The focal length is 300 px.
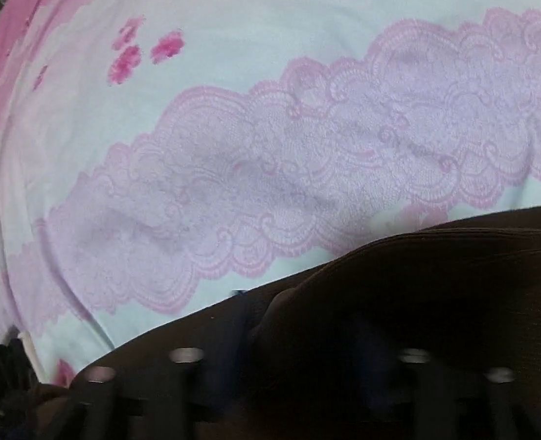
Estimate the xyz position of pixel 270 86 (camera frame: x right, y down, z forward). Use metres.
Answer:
(-0.001, -0.086, 0.181)

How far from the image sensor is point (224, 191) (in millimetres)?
192

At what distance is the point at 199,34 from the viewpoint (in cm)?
20.0

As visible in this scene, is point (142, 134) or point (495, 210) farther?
point (142, 134)

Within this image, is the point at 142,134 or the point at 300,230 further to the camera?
the point at 142,134

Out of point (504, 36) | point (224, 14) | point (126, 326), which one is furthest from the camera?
point (126, 326)

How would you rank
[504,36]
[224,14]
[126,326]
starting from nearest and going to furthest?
1. [504,36]
2. [224,14]
3. [126,326]

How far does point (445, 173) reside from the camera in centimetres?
15.2

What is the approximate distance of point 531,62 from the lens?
0.12 meters

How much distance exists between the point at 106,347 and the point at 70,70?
329mm

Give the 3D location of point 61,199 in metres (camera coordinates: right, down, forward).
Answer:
(-0.225, -0.021, 0.267)

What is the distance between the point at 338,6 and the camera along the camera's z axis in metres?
0.17

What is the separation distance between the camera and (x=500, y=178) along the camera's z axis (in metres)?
0.14

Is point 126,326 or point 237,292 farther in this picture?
point 126,326

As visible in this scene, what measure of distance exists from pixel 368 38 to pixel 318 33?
0.03 m

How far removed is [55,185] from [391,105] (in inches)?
13.18

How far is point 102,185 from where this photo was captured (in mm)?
229

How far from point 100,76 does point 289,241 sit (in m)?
0.26

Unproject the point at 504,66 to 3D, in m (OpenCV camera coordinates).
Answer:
(0.146, -0.099, 0.131)

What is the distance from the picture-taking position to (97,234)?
23.6cm

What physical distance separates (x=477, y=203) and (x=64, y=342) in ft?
1.35

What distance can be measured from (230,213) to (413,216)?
111 mm

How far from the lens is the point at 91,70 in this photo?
0.854 ft
